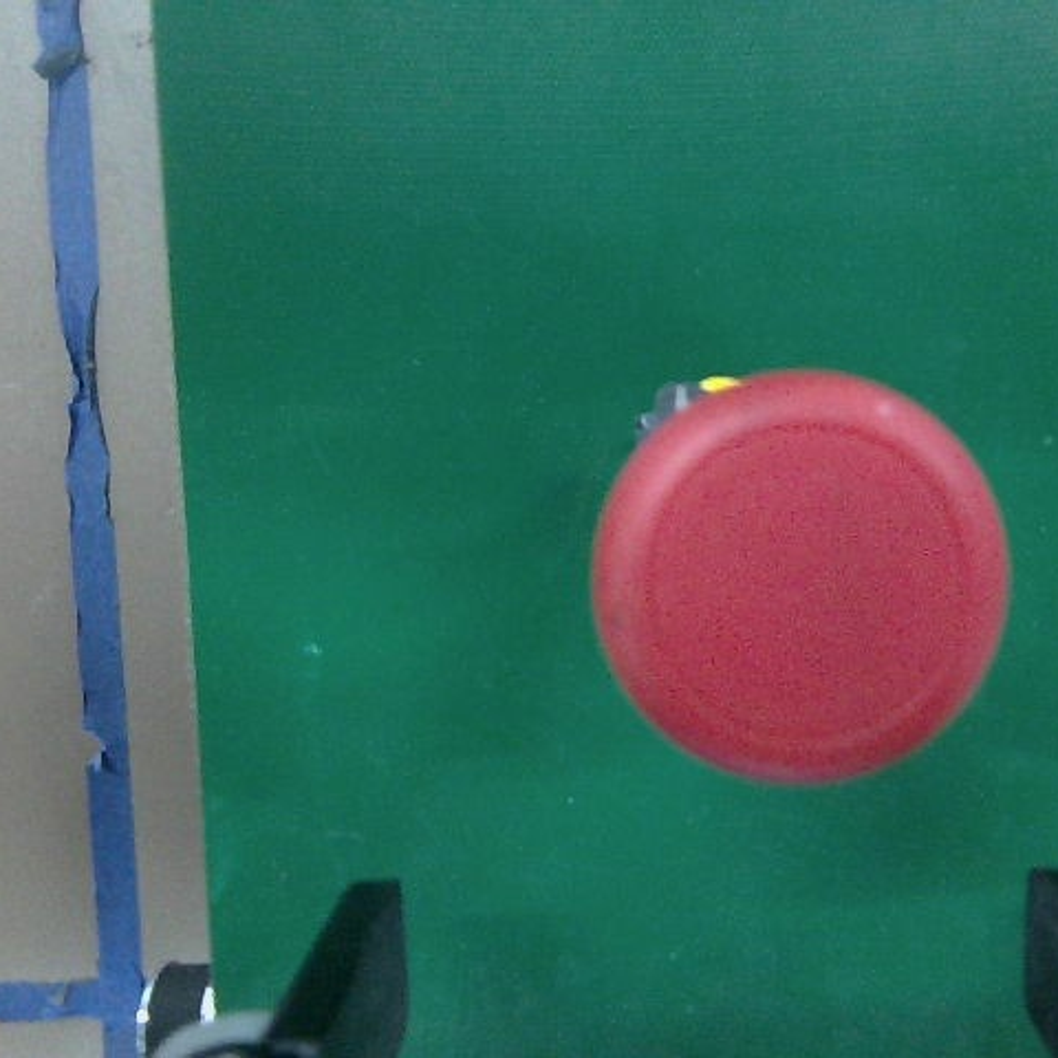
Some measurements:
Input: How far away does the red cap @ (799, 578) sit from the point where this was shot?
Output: Roughly 14.6 centimetres from the viewpoint.
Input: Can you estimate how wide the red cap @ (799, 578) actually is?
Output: 6.3 centimetres wide.
